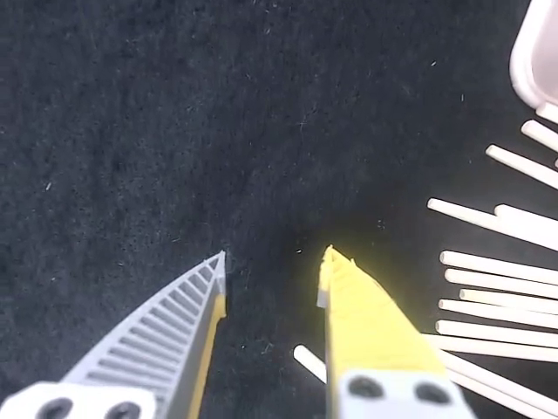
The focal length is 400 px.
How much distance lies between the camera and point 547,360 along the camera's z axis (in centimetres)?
16.8

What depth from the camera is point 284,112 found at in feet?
0.508

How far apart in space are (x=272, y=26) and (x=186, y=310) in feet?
0.361

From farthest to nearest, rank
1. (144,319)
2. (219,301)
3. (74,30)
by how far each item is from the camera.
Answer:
(74,30) → (219,301) → (144,319)

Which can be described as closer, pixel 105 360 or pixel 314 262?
pixel 105 360

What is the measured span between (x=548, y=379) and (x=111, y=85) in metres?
0.217

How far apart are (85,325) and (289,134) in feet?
0.361

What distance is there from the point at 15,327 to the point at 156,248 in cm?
6.3

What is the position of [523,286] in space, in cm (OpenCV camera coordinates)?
(10.5, 3.4, 16.4)

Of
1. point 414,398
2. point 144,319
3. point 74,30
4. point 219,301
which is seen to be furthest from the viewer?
point 74,30

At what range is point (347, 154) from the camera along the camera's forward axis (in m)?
0.157

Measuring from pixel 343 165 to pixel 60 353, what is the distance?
135mm

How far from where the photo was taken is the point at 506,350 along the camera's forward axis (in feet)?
0.543

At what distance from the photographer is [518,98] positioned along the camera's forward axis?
0.519ft

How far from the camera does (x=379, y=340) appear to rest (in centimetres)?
9.1

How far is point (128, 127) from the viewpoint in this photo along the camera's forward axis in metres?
0.153

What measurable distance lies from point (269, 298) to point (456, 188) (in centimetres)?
8.7

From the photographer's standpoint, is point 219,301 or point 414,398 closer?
point 414,398

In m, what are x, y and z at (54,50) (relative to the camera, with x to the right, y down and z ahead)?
(-0.081, -0.058, 0.150)

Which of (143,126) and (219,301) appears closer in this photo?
(219,301)

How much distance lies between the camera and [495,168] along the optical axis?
0.160 m

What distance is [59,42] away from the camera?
0.492ft

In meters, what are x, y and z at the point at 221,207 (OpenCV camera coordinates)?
(-0.019, 0.001, 0.157)
